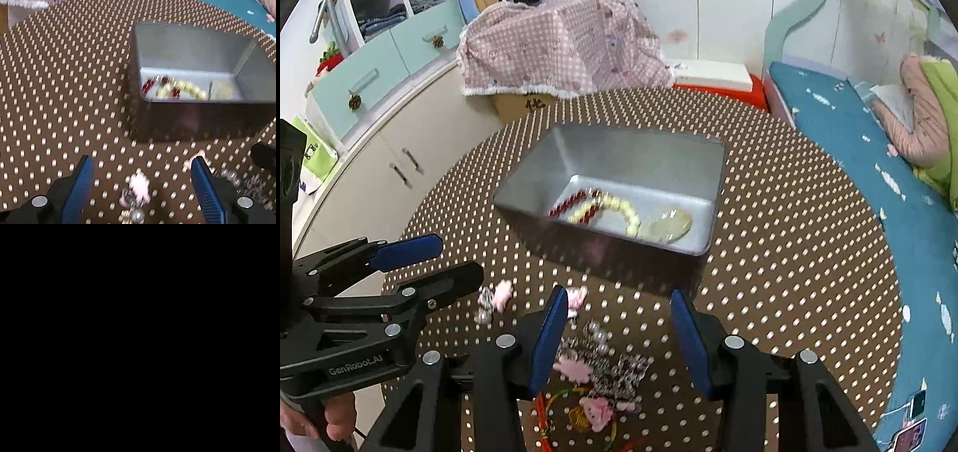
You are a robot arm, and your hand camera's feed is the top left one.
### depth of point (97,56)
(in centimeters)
25.4 cm.

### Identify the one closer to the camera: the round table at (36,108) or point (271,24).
The round table at (36,108).

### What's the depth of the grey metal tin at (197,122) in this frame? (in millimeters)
173 mm.

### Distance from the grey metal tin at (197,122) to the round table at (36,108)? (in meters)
0.157 m.

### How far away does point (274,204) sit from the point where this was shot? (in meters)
0.174 m.

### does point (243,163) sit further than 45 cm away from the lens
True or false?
False.

